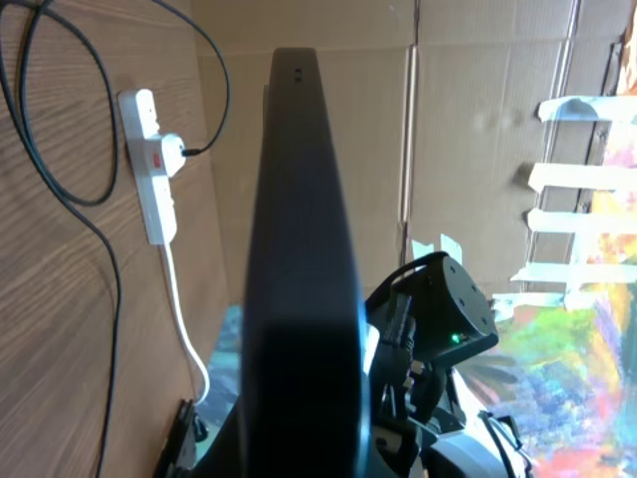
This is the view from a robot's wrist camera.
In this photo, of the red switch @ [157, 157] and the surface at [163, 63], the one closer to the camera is the red switch @ [157, 157].
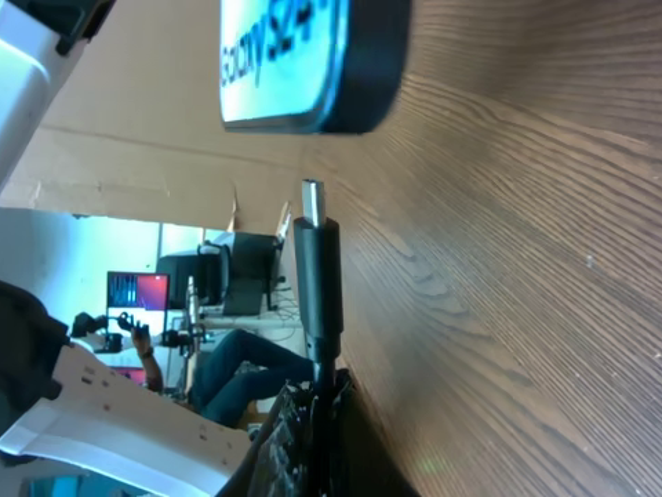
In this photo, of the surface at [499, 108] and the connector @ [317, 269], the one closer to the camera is the connector @ [317, 269].
